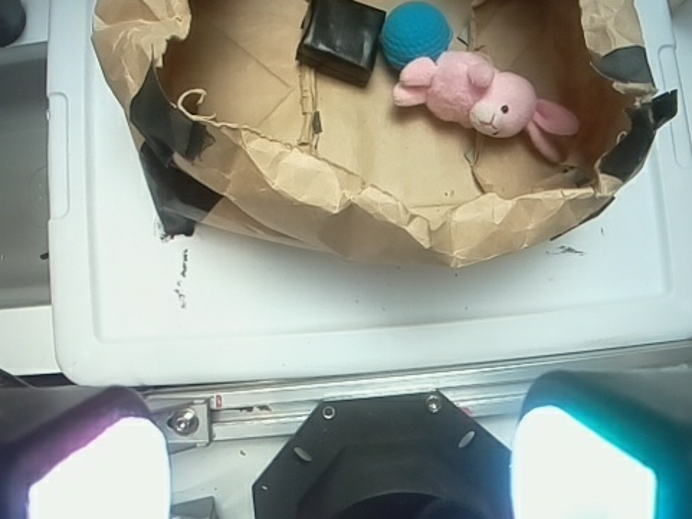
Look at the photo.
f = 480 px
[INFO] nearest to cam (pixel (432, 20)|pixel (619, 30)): pixel (619, 30)
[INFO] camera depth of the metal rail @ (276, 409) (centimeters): 32
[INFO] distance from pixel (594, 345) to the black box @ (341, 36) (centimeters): 26
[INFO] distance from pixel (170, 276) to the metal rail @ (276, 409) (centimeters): 11
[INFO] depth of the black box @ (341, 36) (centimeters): 29
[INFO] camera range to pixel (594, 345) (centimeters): 32
